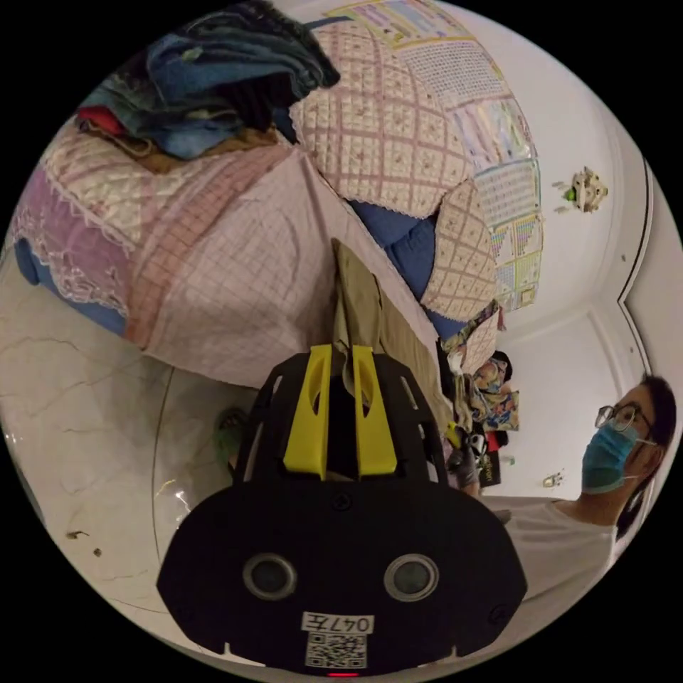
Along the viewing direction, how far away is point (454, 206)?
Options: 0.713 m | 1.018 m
1.018 m
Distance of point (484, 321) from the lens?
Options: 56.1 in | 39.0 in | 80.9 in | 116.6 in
80.9 in
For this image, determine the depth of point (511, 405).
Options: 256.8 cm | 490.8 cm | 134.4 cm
256.8 cm
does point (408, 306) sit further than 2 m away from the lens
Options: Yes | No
No
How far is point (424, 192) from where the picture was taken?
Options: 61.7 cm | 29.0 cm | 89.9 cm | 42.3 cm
89.9 cm
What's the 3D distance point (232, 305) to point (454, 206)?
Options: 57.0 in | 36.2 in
57.0 in
